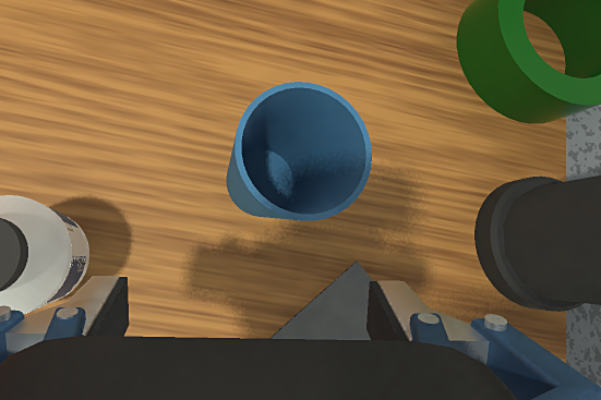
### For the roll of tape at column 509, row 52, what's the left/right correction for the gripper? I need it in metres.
I'd say 0.171 m right.

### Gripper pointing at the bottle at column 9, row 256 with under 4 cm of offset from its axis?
no

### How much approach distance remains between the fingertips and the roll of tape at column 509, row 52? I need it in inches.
About 8.2 in along the axis.

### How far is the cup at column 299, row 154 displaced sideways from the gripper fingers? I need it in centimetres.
3.0 cm right or so.

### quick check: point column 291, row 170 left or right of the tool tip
right

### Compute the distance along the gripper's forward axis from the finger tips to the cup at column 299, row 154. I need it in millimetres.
174 mm along the approach axis.

